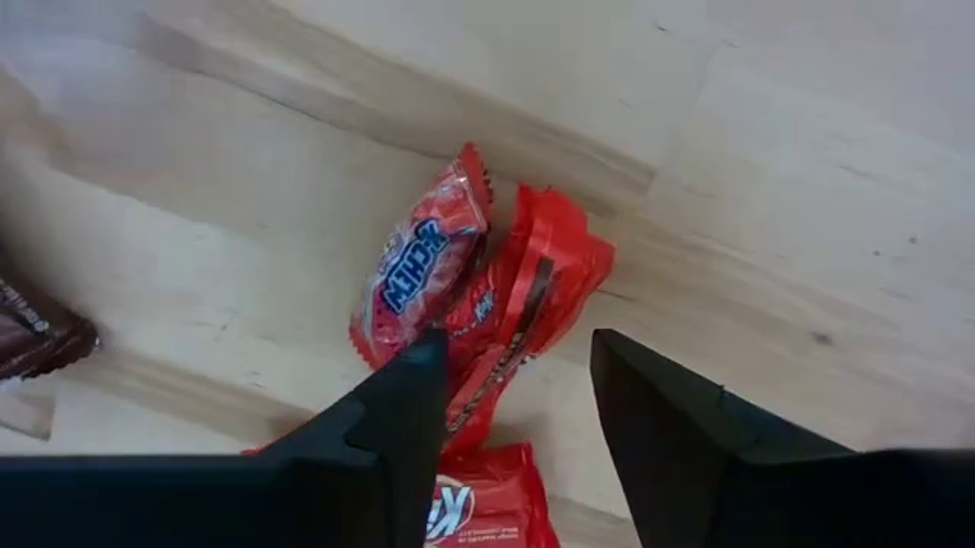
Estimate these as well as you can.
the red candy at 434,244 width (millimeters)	19
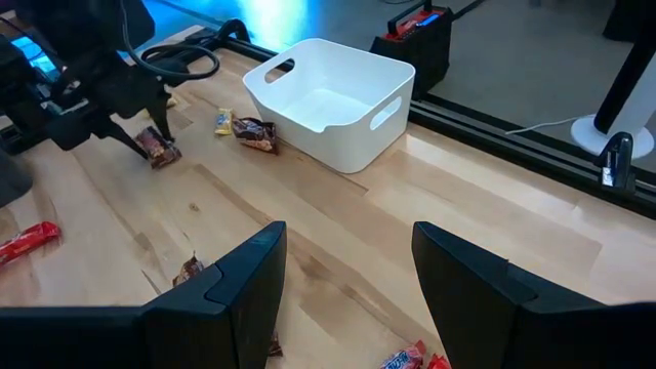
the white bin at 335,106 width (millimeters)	219
